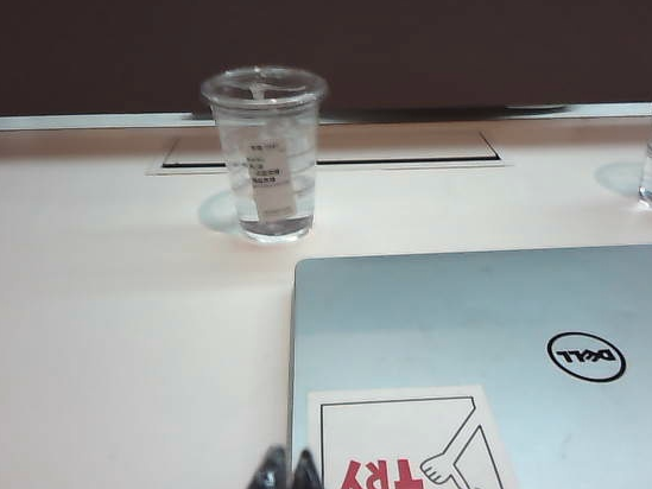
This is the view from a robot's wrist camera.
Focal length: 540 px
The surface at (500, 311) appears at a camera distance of 13.2 inches.
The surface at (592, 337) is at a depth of 12.3 inches.
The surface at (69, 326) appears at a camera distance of 14.5 inches.
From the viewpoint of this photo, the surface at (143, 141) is 27.0 inches away.
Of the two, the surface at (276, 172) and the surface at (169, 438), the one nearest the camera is the surface at (169, 438).
